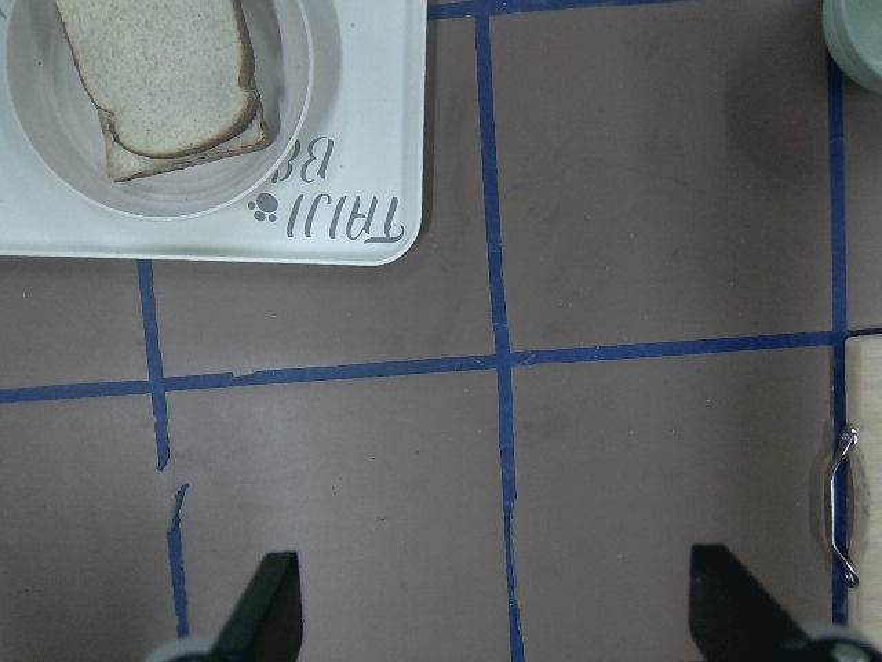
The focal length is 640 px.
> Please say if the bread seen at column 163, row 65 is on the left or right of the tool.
left
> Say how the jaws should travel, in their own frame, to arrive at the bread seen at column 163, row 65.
left 19.0 centimetres / up 19.7 centimetres / forward 26.7 centimetres
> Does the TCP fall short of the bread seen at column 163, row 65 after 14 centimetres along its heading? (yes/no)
yes
